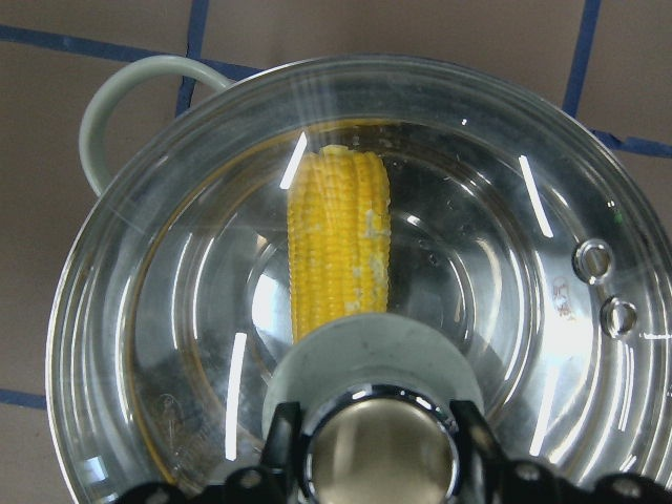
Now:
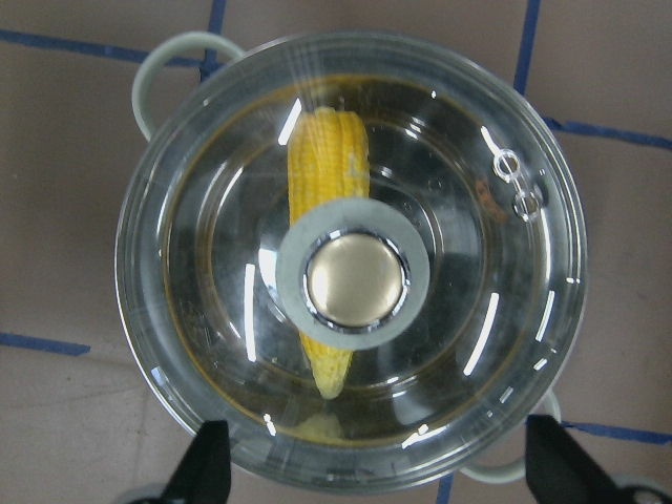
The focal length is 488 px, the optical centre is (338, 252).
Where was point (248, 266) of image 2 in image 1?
[237, 336]
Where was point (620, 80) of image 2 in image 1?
out of view
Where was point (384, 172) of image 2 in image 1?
[407, 217]
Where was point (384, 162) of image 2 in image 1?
[408, 206]
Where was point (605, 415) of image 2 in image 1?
hidden
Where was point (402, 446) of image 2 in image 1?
out of view
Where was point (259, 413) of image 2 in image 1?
out of view
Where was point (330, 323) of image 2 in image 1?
out of view
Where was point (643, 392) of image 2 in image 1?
out of view
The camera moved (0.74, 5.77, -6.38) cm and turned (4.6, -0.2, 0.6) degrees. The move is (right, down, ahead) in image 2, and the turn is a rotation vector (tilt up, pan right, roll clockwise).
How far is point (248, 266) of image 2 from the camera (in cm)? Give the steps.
Same point in image 1: (237, 336)
Lens distortion: small
Without the rotation = (237, 336) rotated by (-4.6, 0.2, -0.6) degrees = (238, 378)
Shift in y = 378 - 266 = 112 px
Pixels from centre = 378 - 252 = 126 px
Depth = (focal length * move down - pixels from centre * move ahead) / shift = (488 * 5.77 - 126 * (-6.38)) / 112 = (2815.76 - (-803.88)) / 112 = 3619.64 / 112 = 32.3 cm
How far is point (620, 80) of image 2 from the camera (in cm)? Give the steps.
Same point in image 1: out of view, so can't triangulate
Estimated depth ~ 38.2 cm
